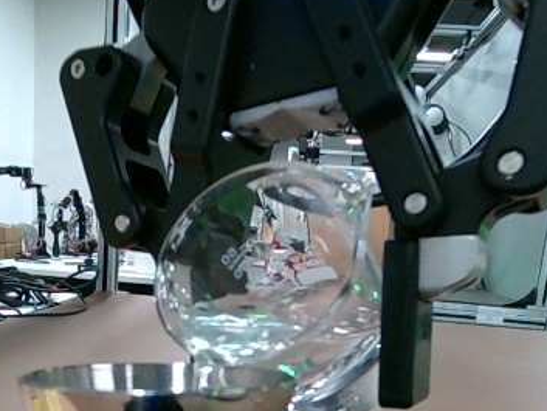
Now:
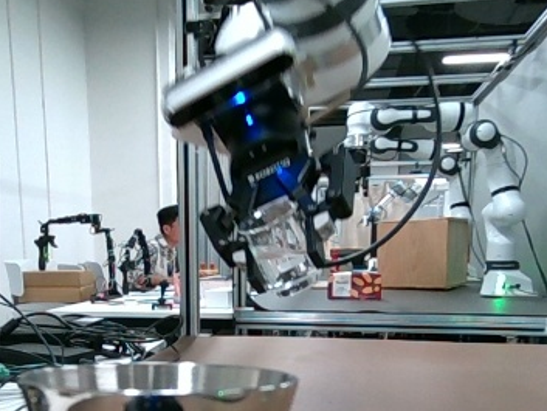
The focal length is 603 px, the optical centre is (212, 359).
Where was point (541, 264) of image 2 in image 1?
hidden
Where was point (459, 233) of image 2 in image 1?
hidden
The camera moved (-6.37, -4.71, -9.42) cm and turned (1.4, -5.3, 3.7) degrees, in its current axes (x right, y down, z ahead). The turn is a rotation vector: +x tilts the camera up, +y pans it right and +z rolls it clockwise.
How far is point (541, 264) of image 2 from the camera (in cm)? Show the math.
Same point in image 1: hidden, so can't triangulate
Estimated depth ≈ 249.0 cm
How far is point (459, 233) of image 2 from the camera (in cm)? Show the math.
Same point in image 1: hidden, so can't triangulate
Estimated depth ≈ 284.4 cm
